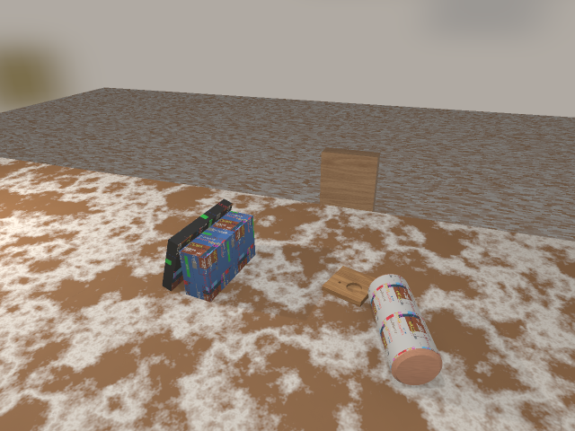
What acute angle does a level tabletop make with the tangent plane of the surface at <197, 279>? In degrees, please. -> 90 deg
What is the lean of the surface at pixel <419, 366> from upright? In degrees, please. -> 0 deg
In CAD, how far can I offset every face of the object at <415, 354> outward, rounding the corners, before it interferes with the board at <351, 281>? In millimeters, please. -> 10 mm
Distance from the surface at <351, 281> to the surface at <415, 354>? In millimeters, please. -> 180 mm
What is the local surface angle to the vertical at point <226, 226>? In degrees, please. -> 90 deg
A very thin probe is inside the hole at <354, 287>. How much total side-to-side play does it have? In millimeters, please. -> 22 mm
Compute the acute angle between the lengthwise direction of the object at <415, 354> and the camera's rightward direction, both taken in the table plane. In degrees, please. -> 89 deg
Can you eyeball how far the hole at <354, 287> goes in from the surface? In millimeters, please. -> 5 mm
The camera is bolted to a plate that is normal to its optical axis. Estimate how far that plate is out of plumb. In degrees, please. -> 28 deg
